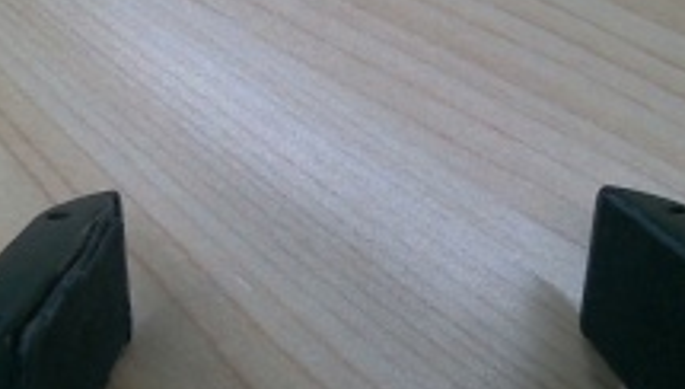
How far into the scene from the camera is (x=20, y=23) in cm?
13.2

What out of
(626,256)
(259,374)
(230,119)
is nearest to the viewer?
(626,256)

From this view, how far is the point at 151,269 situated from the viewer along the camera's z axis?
10.9 cm

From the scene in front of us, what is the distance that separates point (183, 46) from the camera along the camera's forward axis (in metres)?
0.131

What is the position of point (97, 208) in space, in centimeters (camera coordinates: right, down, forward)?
(-3.0, 0.2, 8.3)

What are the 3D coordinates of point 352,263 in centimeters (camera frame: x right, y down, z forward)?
(0.1, 1.1, 11.2)

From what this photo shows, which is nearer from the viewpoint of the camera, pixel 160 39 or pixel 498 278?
pixel 498 278

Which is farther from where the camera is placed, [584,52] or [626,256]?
[584,52]

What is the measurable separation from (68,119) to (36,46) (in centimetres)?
2.0

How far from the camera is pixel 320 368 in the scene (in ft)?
0.339

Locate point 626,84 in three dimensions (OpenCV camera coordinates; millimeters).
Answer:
(53, -21, 132)

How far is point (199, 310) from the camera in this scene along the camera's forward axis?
10.6 cm

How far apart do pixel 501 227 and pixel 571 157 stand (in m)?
0.020

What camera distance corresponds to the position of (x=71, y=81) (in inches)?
4.96

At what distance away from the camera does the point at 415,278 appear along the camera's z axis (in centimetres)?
11.1

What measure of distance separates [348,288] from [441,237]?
0.018 m

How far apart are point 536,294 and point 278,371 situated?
4.2 centimetres

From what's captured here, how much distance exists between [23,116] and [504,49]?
0.297 feet

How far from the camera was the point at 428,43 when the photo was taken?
0.135 m

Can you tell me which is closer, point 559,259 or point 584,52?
point 559,259

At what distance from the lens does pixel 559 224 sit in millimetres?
117

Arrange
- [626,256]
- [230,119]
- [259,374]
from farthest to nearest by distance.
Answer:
[230,119], [259,374], [626,256]

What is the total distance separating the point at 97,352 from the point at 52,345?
1.2 cm
